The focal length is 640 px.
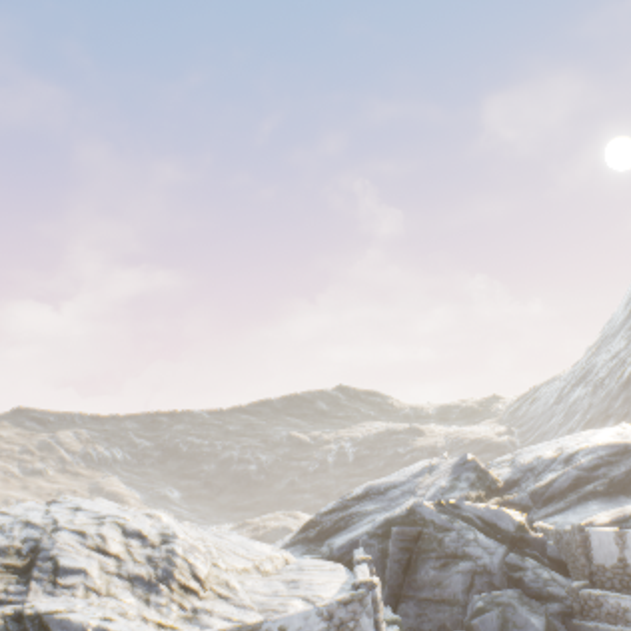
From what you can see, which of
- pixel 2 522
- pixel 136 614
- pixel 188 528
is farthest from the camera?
pixel 188 528

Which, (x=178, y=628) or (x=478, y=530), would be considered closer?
(x=178, y=628)

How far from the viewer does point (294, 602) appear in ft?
75.3

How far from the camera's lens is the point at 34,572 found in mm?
21710

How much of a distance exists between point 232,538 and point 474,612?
44.2 feet

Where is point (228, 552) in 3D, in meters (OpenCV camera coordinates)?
(-3.46, 10.47, 30.44)

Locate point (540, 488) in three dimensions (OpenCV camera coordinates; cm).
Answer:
(1273, 964, 3484)

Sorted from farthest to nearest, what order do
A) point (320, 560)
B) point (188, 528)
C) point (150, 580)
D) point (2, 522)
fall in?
point (188, 528) → point (320, 560) → point (2, 522) → point (150, 580)

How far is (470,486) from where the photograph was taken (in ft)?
112

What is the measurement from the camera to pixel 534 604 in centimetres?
2433

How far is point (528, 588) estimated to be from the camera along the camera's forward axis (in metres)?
24.7

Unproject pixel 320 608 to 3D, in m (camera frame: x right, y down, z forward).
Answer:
(0.34, 7.48, 17.27)

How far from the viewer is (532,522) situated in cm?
2897

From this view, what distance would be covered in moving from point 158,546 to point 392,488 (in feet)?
49.4

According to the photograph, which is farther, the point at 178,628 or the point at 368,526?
the point at 368,526

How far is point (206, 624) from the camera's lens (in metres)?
20.8

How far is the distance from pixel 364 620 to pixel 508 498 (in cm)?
1905

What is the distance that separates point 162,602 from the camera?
21.8 metres

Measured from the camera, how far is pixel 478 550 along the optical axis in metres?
26.0

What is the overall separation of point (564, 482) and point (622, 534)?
11.7 meters

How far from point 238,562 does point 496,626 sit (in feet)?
37.3

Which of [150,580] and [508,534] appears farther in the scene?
[508,534]

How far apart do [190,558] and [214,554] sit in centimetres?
258
